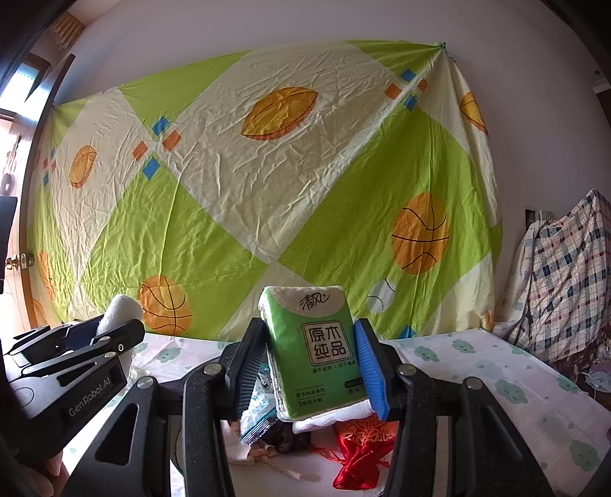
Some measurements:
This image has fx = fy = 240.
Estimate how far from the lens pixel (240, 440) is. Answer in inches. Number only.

6.7

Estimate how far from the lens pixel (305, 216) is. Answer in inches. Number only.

16.1

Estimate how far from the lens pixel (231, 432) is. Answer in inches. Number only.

6.9

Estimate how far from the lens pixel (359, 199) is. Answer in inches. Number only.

16.7

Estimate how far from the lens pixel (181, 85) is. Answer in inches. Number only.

14.3

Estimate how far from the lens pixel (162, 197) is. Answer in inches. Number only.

15.5

